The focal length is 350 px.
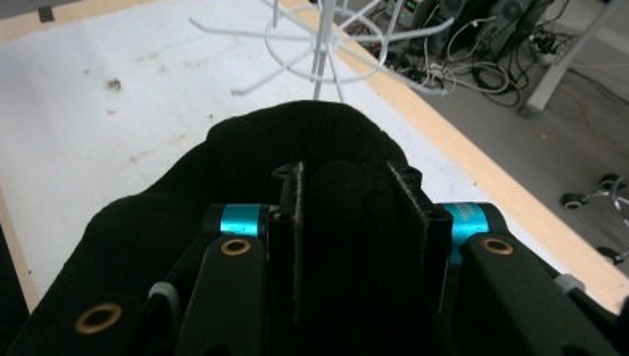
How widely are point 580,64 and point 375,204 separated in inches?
90.27

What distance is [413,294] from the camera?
3.37 inches

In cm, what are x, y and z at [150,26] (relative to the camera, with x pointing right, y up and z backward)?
(-28.0, 25.9, -58.0)

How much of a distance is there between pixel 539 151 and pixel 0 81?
169.2cm

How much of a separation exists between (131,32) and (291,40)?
268mm

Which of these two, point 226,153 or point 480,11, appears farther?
point 480,11

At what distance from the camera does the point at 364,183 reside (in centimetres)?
11.0

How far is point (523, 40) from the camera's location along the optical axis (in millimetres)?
1739

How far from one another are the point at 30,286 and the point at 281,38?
493mm

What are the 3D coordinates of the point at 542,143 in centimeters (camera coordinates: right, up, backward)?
(97.0, 14.5, -147.9)

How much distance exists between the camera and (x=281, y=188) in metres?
0.099

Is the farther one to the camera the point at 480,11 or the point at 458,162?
the point at 480,11

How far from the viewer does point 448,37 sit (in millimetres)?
1617

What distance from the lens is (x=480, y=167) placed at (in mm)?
494

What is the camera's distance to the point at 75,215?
1.263 feet

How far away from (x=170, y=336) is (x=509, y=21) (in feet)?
6.221

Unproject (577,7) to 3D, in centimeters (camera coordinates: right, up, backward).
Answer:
(164.7, 107.1, -218.0)

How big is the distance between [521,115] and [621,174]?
1.449 ft

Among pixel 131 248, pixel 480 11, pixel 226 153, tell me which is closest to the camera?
pixel 131 248

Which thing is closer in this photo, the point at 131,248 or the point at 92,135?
the point at 131,248

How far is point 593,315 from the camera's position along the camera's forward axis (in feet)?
0.202

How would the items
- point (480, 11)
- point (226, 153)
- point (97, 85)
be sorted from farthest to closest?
point (480, 11)
point (97, 85)
point (226, 153)

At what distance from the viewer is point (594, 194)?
1.302 metres
